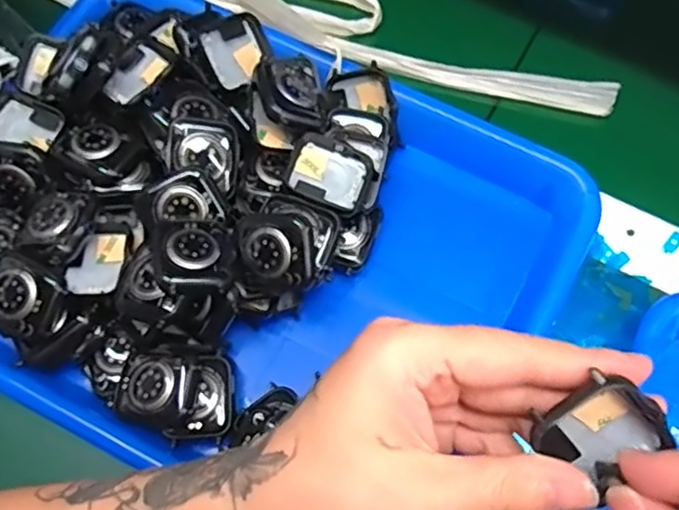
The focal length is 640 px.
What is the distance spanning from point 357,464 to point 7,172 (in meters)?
0.267

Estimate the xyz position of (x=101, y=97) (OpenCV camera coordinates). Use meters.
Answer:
(-0.129, -0.083, 0.368)

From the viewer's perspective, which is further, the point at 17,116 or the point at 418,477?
the point at 17,116

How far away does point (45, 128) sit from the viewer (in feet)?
1.274

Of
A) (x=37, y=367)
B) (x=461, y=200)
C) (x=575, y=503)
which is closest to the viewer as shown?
(x=575, y=503)

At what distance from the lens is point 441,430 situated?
0.232 metres

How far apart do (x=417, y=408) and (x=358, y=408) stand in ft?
0.064

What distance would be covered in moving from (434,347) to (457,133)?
214 mm

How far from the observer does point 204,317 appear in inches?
12.84

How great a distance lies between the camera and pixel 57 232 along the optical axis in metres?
0.334

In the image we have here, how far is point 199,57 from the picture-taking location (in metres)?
0.373

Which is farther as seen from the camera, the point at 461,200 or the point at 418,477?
the point at 461,200

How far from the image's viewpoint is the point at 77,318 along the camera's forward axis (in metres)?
0.330

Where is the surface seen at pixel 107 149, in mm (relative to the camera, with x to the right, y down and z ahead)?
(-124, -54, 360)

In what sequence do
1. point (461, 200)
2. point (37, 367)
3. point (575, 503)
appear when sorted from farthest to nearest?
1. point (461, 200)
2. point (37, 367)
3. point (575, 503)

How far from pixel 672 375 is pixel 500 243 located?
0.118 m

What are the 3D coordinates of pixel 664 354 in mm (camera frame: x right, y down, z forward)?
(175, 55, 329)

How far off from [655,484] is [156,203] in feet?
0.857

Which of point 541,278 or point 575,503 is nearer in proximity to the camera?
point 575,503

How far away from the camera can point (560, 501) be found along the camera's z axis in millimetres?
187

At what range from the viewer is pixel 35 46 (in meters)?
0.386

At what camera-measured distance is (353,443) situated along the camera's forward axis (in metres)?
0.198

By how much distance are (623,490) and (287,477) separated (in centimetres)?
10.8
